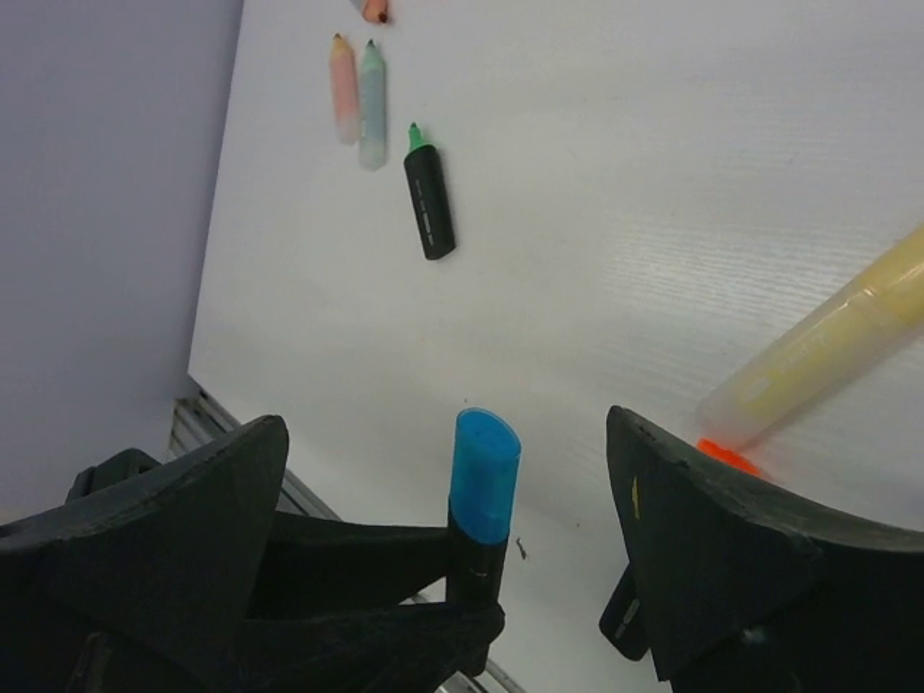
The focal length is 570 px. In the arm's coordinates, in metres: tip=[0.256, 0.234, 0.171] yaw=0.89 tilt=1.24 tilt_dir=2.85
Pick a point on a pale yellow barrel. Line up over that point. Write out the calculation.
Pale yellow barrel: at (838, 340)
Going straight down, the gripper lands at: (500, 426)
Gap right in the image ≈ 0.059 m
Gap up in the image ≈ 0.029 m
Image right, in the arm's axes = (cos(yaw), sin(yaw)) = (cos(0.89), sin(0.89)) = (0.629, 0.777)
Image up, in the arm's axes = (-sin(yaw), cos(yaw)) = (-0.777, 0.629)
Move = gap right × image right + gap up × image up = 0.059 × (0.629, 0.777) + 0.029 × (-0.777, 0.629) = (0.015, 0.064) m
Goal = tip + move = (0.256, 0.234) + (0.015, 0.064) = (0.271, 0.298) m
Length of the move = √(0.015² + 0.064²) = 0.066 m
Lined up before moving (within 0.02 m)? 0.066 ≥ 0.02, so no
